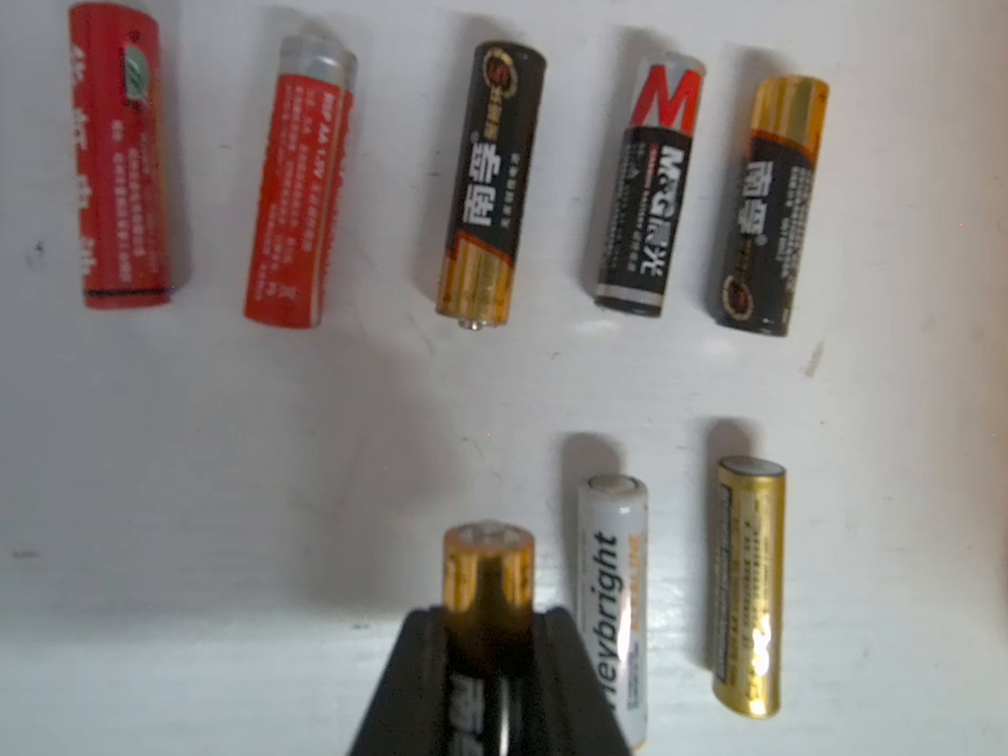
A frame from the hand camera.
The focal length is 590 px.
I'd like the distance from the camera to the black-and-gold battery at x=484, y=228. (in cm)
around 10.7 centimetres
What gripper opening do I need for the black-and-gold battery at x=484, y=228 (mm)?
around 12 millimetres
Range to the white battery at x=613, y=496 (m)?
around 0.116 metres
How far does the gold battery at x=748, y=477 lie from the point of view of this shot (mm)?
around 120 millimetres
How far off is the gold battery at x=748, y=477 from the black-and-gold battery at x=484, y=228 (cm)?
around 7.1 centimetres
